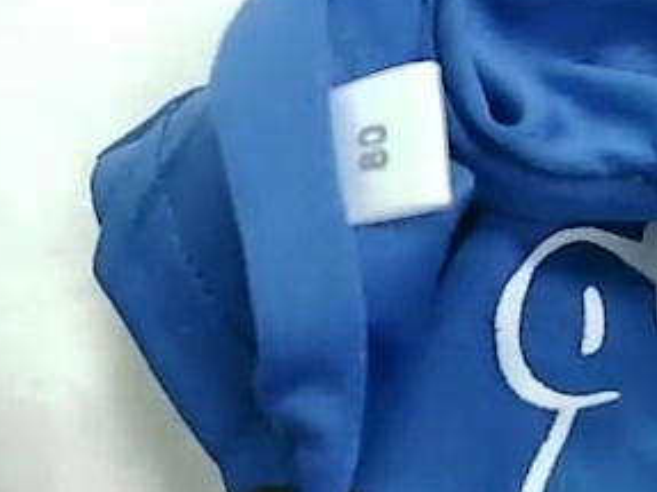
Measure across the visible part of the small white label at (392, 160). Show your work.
Real span ≈ 2.0 cm
Edges: (383, 72), (398, 218)
Span in the image = √((398 − 383)² + (218 − 72)²) = 147 px
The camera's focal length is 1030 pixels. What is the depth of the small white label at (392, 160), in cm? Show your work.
Distance from the camera = focal length × real span / span in the image = 1030 × 2.0 / 147 = 14.0 cm
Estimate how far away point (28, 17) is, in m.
0.18
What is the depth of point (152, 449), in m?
0.18
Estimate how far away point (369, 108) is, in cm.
14.1
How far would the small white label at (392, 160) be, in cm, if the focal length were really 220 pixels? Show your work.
Distance from the camera = focal length × real span / span in the image = 220 × 2.0 / 147 = 3.0 cm
